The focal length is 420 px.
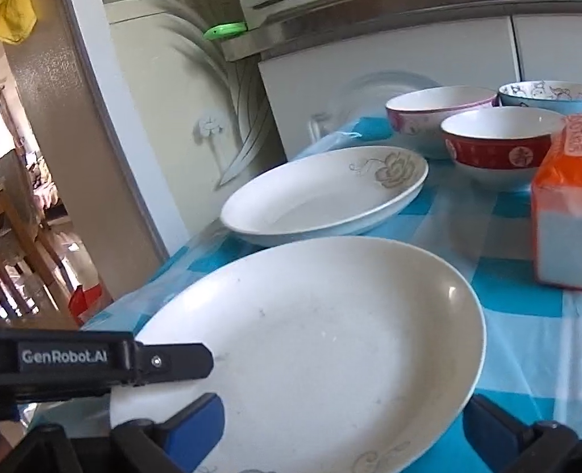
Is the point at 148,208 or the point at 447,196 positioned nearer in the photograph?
the point at 447,196

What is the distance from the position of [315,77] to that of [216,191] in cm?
23.9

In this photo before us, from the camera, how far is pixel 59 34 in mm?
445

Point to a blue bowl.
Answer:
(552, 98)

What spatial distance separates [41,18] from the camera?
0.445 m

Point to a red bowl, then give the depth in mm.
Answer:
(503, 144), 264 mm

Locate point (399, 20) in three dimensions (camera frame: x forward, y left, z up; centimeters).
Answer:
(48.2, -12.8, 28.2)

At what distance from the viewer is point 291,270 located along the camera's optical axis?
22.4cm

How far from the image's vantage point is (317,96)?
23.81 inches

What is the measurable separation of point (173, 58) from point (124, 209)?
0.801 feet

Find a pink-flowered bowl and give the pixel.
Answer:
(438, 110)

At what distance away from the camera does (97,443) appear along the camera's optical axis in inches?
3.07

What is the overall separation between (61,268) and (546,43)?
2.619m

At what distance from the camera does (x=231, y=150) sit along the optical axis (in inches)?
27.80

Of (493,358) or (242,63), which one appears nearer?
(493,358)

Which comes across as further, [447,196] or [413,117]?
[413,117]

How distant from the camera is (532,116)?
317mm

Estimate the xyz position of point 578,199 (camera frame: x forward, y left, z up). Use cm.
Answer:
(16.4, -13.1, 2.2)

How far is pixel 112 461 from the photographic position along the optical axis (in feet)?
0.250

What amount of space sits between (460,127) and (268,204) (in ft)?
0.606
